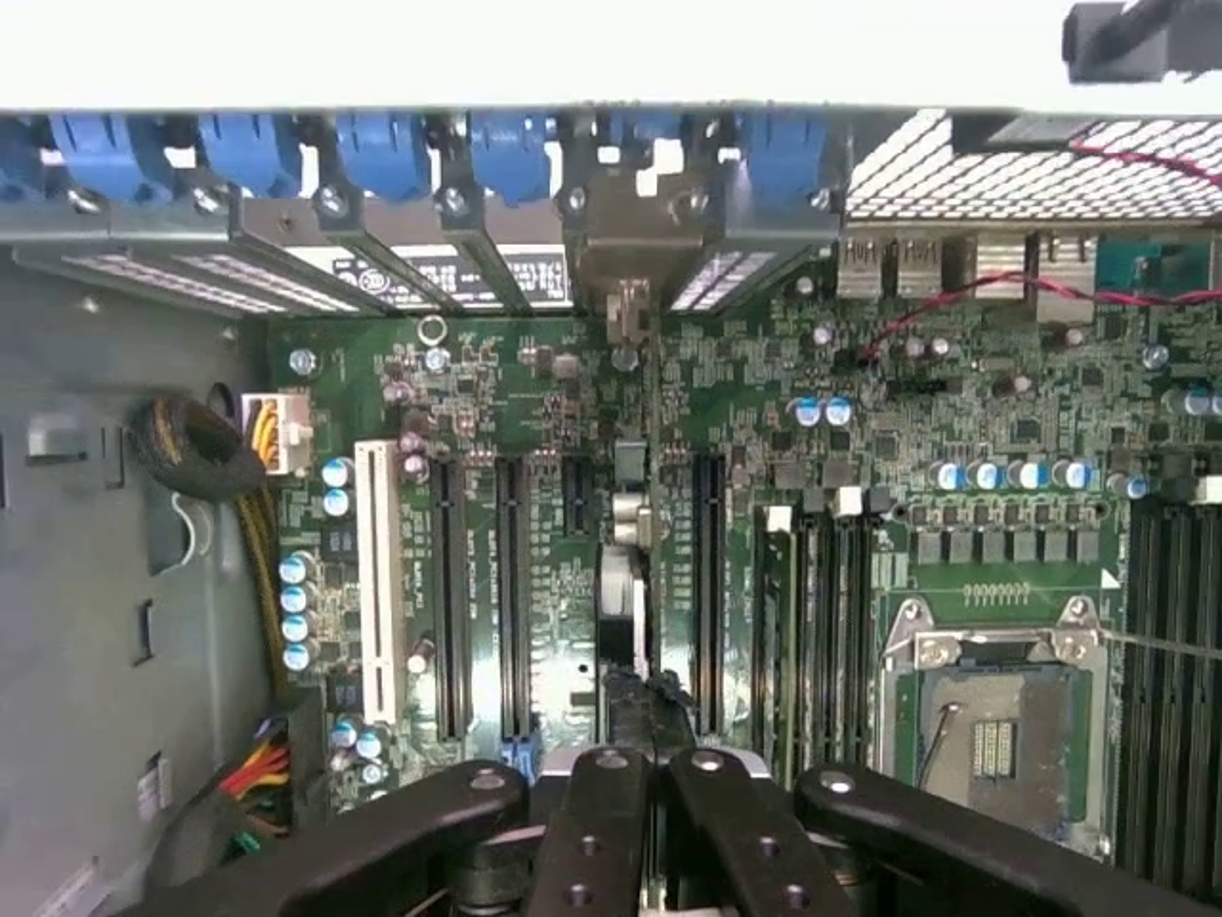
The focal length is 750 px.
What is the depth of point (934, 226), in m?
0.200
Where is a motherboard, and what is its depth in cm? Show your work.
Location: (846, 516)
Edge pixels: (281, 505), (1150, 559)
Apparent span = √((1150 - 281)² + (559 - 505)²) = 871 px
True span ≈ 27.9 cm
Distance from the camera = focal length · true span / apparent span = 750 · 27.9 / 871 = 24.0 cm
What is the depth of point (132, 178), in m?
0.113
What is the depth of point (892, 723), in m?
0.245
